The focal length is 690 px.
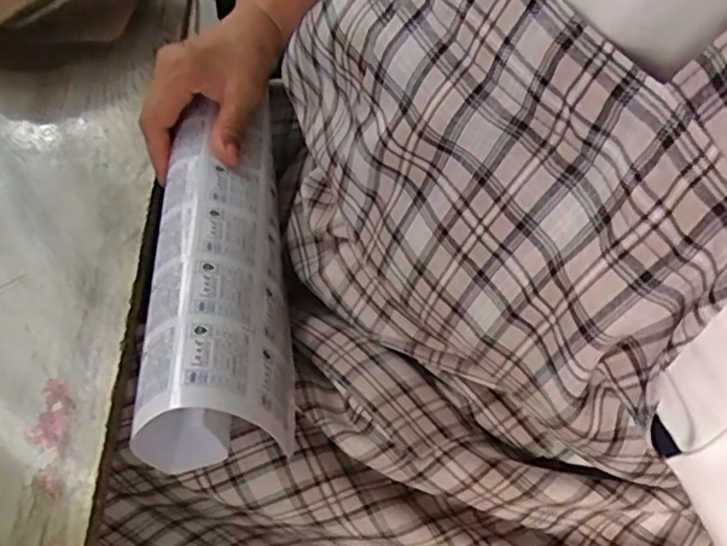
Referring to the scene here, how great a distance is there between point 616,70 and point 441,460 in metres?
0.228

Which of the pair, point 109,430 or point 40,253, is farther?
point 40,253

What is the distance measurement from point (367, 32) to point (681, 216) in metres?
0.138

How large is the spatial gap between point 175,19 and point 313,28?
0.354 meters

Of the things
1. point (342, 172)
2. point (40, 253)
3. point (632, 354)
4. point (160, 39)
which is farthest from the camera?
point (160, 39)

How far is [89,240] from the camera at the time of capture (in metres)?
0.450

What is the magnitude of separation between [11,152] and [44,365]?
198 mm

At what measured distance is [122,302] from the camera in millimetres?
418

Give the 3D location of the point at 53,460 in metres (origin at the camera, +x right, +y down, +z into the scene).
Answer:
(-0.162, 0.098, 0.360)

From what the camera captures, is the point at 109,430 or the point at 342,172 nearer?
the point at 342,172

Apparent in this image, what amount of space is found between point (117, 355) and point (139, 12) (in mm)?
319

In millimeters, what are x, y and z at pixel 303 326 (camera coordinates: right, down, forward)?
(-37, 33, 425)

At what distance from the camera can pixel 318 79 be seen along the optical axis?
0.329m

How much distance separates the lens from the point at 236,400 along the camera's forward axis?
0.336 meters

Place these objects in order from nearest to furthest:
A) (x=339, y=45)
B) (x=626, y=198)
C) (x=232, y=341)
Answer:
(x=626, y=198), (x=339, y=45), (x=232, y=341)

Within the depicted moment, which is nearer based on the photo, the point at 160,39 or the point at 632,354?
the point at 632,354

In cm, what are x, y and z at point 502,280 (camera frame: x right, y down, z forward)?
(4.9, 0.3, 24.2)

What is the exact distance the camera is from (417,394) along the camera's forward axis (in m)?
0.381

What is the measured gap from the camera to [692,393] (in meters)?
0.205

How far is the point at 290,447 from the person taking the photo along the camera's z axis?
1.218 feet

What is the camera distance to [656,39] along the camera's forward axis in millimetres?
181

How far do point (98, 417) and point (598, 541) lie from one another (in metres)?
0.281

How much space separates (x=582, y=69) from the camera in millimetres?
188
